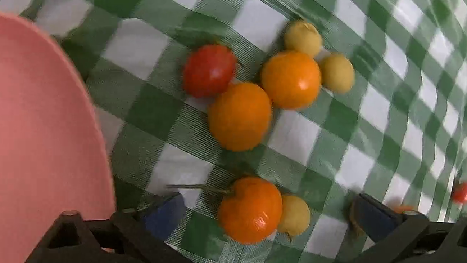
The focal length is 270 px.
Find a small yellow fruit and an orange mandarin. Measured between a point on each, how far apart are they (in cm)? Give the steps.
Small yellow fruit: at (295, 213), depth ≈ 16.7 cm
Orange mandarin: at (250, 210), depth ≈ 14.3 cm
Difference in the image plane ≈ 2.9 cm
Depth difference = 16.7 - 14.3 = 2.4 cm
Straight-line distance = √(difference in the image plane² + depth difference²) = √(2.9² + 2.4²) = 3.8 cm
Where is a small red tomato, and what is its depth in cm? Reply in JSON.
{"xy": [462, 192], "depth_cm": 28.5}
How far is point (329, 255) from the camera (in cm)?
21.0
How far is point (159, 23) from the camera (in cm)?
15.6
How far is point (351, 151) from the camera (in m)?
0.22
